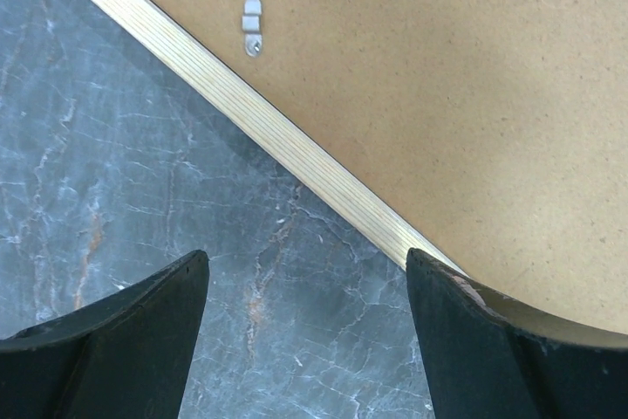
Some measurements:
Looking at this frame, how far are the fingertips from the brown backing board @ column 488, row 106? 96 mm away.
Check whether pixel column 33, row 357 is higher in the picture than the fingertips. No.
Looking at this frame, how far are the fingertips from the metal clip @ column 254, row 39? 94 mm away.
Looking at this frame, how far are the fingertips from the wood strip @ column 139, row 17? 126 mm away.
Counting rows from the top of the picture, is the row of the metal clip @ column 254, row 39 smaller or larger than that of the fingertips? The row number is smaller for the metal clip @ column 254, row 39.
